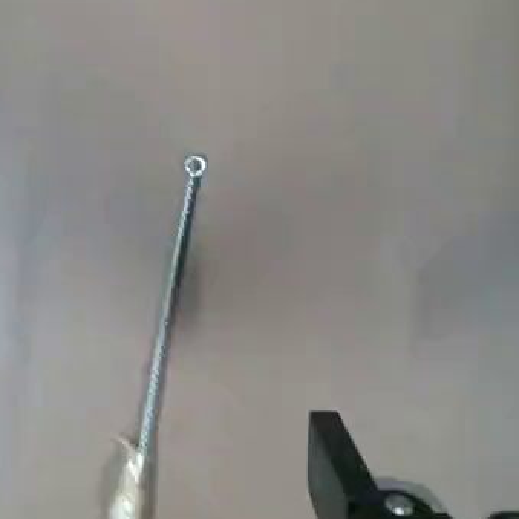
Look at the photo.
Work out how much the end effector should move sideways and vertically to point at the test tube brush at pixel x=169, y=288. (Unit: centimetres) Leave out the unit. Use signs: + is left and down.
-0.3, -2.4
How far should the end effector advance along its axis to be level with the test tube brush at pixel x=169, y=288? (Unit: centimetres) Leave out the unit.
4.7
